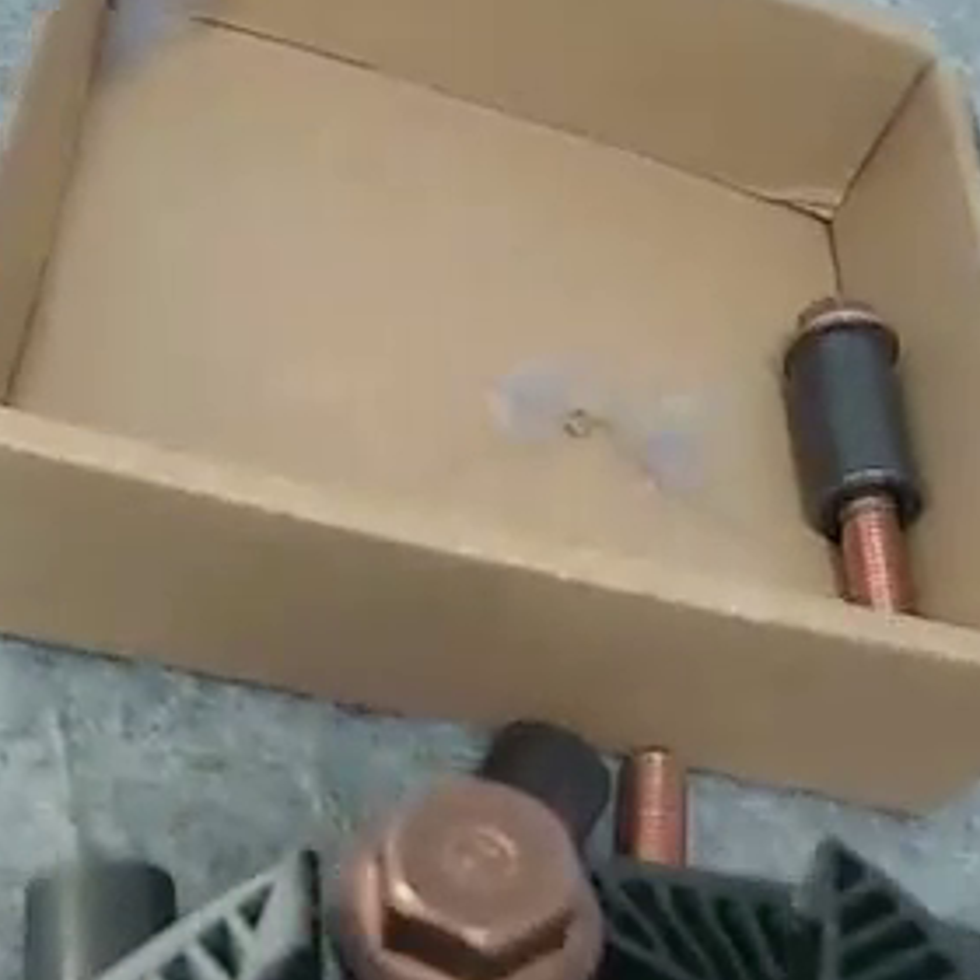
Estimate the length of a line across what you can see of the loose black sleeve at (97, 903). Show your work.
Real size ≈ 1.9 cm
Edge pixels: (21, 961), (153, 862)
Size in pixels = √((153 - 21)² + (961 - 862)²) = 165 px
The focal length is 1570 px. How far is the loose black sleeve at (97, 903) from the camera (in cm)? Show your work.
Depth = focal length × real size / size in pixels = 1570 × 1.9 / 165 = 18.1 cm
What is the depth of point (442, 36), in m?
0.284
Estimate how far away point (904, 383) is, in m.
0.270
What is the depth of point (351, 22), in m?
0.282
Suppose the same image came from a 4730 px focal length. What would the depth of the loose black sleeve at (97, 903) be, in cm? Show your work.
Depth = focal length × real size / size in pixels = 4730 × 1.9 / 165 = 54.5 cm
